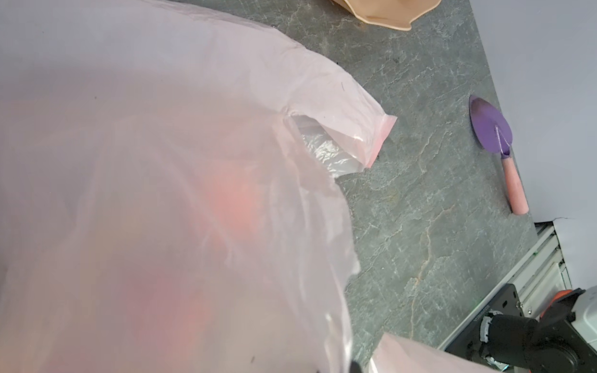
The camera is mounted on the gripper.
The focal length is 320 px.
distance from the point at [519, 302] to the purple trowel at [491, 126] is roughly 0.279 meters
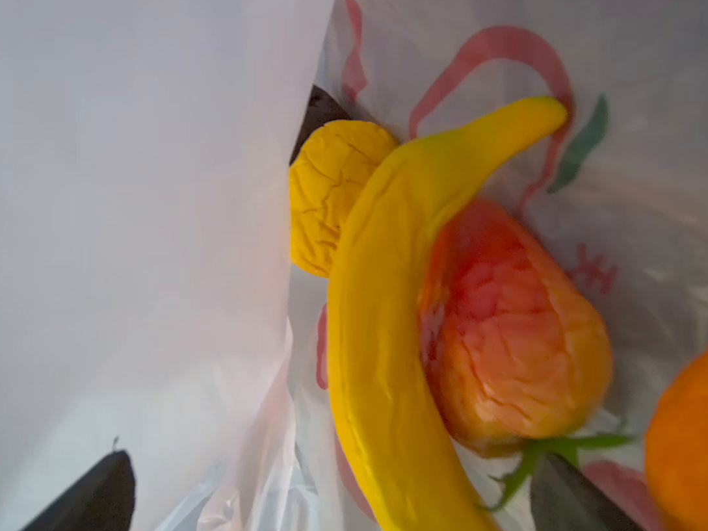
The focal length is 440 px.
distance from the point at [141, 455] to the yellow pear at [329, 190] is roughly 0.184 meters
